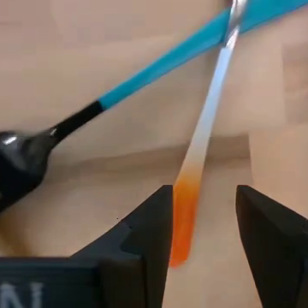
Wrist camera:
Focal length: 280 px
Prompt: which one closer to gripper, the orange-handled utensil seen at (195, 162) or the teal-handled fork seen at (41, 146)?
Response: orange-handled utensil

